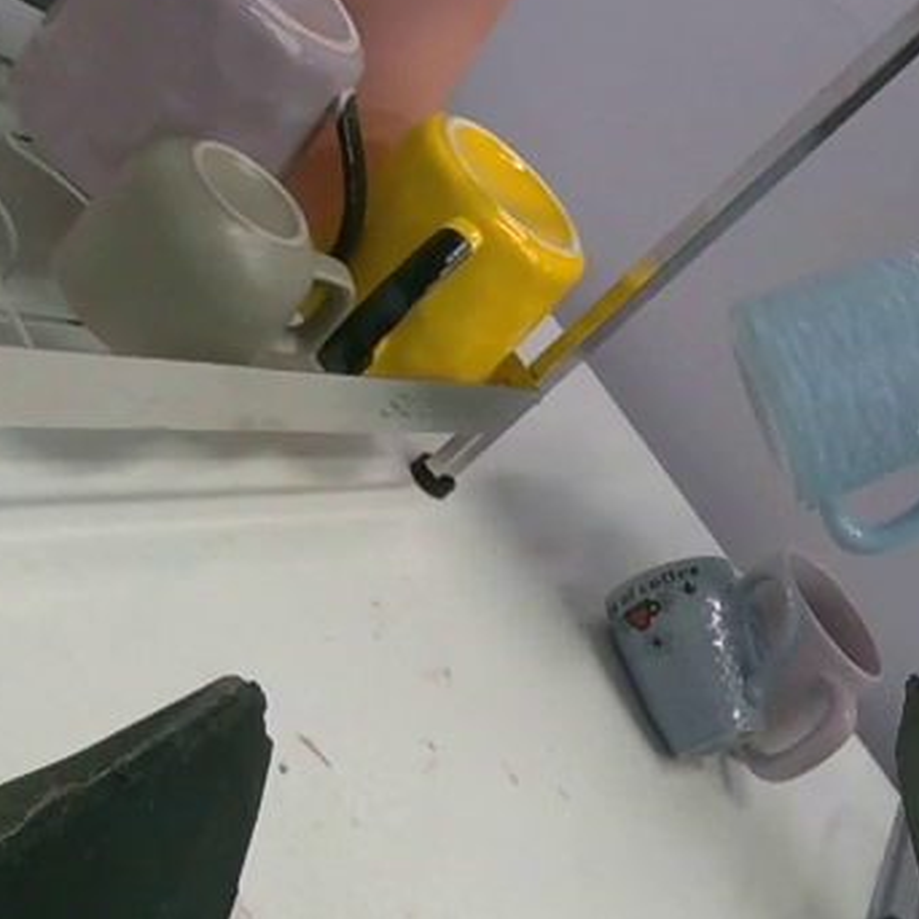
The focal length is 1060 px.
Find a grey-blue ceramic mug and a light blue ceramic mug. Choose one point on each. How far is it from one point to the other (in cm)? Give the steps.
Grey-blue ceramic mug: pixel (699, 667), depth ~ 50.5 cm
Light blue ceramic mug: pixel (855, 356), depth ~ 43.9 cm
Gap in the image plane ~ 14.8 cm
Depth gap = 50.5 - 43.9 = 6.6 cm
Straight-line distance = sqrt(gap in the image plane**2 + depth gap**2) = sqrt(14.8**2 + 6.6**2) = 16.2 cm
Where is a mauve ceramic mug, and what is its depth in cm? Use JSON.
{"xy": [831, 667], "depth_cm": 53.9}
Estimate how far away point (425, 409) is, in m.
0.408
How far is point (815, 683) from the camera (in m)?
0.539
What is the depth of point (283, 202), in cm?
32.1
